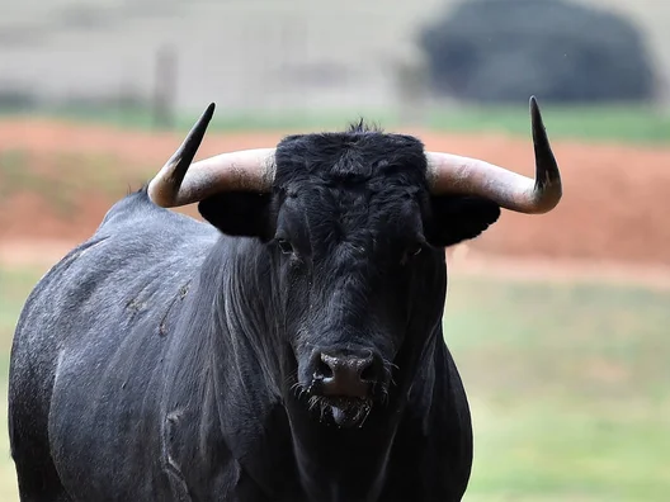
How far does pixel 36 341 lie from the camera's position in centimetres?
1787

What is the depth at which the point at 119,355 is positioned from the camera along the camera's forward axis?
619 inches

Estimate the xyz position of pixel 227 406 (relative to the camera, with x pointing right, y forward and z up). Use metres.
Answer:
(-0.44, 13.33, -0.64)

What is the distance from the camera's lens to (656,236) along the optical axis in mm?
77340

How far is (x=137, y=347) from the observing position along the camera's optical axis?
1546 cm

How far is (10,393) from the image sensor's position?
60.2 ft

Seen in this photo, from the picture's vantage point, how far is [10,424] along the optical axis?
59.9 feet

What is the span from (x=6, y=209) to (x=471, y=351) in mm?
27602

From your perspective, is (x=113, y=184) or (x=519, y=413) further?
(x=113, y=184)

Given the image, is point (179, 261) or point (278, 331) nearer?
point (278, 331)

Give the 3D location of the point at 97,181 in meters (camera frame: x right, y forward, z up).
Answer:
(-5.80, 78.84, 1.69)

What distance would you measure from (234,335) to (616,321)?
144 feet

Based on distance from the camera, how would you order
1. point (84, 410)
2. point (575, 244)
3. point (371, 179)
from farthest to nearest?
point (575, 244) → point (84, 410) → point (371, 179)

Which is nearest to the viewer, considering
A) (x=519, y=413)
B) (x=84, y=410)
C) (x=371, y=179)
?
(x=371, y=179)

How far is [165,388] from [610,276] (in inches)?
2152

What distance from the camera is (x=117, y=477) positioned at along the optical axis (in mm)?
14927

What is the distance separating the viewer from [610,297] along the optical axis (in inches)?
2456

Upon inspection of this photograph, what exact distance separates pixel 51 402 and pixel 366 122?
3.25 meters

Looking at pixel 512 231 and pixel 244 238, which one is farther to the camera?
pixel 512 231

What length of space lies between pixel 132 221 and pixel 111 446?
3984 millimetres

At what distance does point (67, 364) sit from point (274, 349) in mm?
3982

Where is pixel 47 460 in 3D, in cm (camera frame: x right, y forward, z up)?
(-154, 1735, -113)

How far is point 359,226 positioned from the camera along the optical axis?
12015 mm
